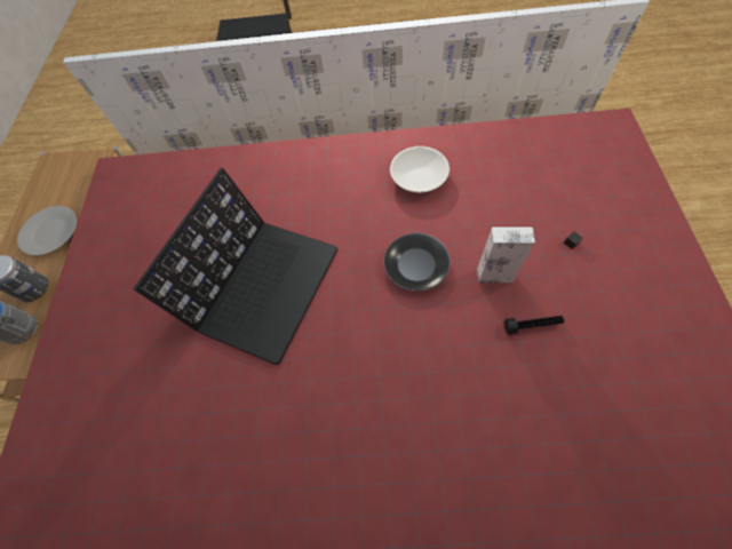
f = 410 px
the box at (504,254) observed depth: 885mm
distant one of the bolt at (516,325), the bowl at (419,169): The bowl
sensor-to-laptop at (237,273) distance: 1055mm
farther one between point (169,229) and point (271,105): Point (271,105)
